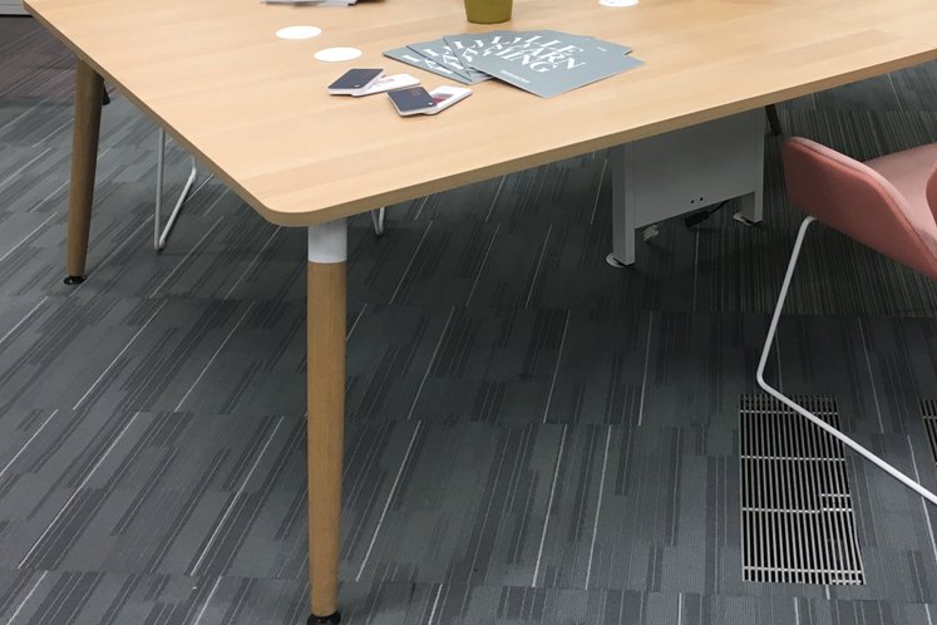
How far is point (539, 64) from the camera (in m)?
2.352
